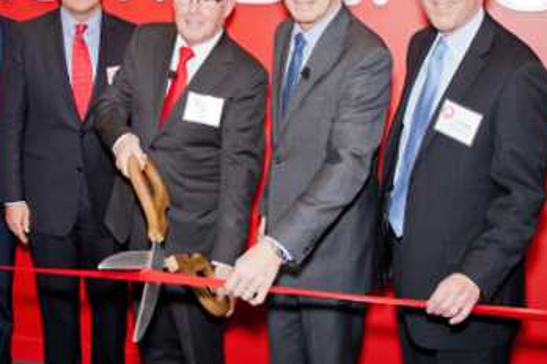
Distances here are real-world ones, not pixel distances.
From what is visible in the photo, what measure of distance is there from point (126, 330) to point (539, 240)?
6.35 feet

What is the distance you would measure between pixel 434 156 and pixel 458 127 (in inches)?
4.7

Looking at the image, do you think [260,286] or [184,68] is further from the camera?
[184,68]

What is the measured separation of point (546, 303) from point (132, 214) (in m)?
1.93

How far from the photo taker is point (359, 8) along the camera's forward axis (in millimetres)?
3746

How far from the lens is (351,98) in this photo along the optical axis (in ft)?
8.63

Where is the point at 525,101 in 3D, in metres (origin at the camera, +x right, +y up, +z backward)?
(0.73, 0.24, -2.39)

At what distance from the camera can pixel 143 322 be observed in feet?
8.81

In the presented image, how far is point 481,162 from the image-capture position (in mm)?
2464

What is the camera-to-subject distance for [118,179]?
10.5 ft

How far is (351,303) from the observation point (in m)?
2.89

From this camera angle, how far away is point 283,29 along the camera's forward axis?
9.84 ft

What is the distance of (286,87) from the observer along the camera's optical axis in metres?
2.84

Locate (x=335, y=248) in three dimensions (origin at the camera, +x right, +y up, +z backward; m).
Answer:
(0.21, -0.22, -2.78)

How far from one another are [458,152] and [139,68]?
127 cm

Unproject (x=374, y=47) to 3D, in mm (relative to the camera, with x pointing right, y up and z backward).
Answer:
(331, 441, -2664)

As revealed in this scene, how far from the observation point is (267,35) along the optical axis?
388 cm

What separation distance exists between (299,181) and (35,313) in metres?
2.28

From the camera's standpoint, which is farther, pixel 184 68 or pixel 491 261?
pixel 184 68

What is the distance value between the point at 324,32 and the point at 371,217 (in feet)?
2.14
